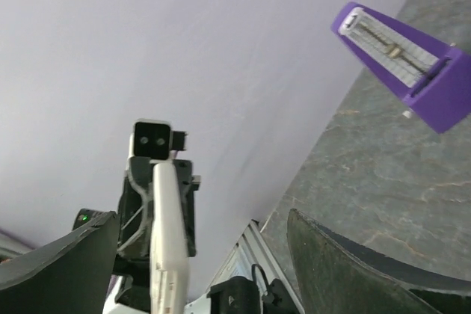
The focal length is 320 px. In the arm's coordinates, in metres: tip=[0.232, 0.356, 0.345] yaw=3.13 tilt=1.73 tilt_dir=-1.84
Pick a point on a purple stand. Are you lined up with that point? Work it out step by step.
Purple stand: pixel (454, 87)
Where the gripper would land if lowered vertically: right of the picture
Error right in the picture ≈ 0.140 m (measured in the arm's xy plane; from this camera angle, the point appears left of the landing spot)
Error up in the picture ≈ 0.279 m
Picture right, in the arm's axes = (cos(yaw), sin(yaw)) = (cos(3.13), sin(3.13)) = (-1.000, 0.012)
Picture up, in the arm's axes = (-sin(yaw), cos(yaw)) = (-0.012, -1.000)
Move = error right * picture right + error up * picture up = 0.140 * (-1.000, 0.012) + 0.279 * (-0.012, -1.000) = (-0.143, -0.277) m
Goal = tip + move = (0.232, 0.356) + (-0.143, -0.277) = (0.089, 0.079) m
Length of the move = sqrt((-0.143)^2 + (-0.277)^2) = 0.312 m
Lined up (within 0.02 m)? 0.312 >= 0.02, so no
